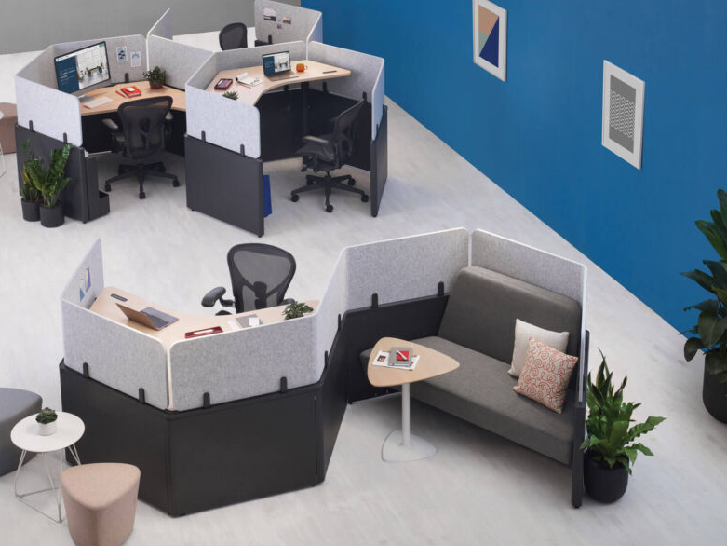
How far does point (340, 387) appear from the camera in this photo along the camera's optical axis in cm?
641

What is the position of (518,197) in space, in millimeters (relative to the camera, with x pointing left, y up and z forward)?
(-1293, 635, 9293)

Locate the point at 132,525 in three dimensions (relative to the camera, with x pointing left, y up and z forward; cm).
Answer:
(118, -129, 559)

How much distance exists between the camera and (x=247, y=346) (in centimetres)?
553

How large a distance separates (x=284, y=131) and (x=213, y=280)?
94.4 inches

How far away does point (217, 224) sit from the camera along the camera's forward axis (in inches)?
351

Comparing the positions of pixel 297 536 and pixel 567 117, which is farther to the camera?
pixel 567 117

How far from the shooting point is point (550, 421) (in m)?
5.92

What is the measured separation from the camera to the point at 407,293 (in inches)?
261

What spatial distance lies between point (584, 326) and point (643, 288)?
5.90 feet

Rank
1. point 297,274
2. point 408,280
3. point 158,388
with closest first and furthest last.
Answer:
point 158,388 → point 408,280 → point 297,274

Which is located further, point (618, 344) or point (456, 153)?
point (456, 153)

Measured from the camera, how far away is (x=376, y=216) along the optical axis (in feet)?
29.9

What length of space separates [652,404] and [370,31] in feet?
20.1

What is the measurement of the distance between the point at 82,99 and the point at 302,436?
4676 millimetres

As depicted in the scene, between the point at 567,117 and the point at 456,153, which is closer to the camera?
the point at 567,117

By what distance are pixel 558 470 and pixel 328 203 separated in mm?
3714

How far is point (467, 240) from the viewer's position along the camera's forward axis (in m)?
6.70

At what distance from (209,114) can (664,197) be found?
11.5 ft

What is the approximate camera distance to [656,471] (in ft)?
20.0

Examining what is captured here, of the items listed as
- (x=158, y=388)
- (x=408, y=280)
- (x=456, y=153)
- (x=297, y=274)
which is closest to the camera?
(x=158, y=388)

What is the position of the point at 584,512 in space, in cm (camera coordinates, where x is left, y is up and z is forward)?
(-115, -125, 579)

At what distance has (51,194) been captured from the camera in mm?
8716
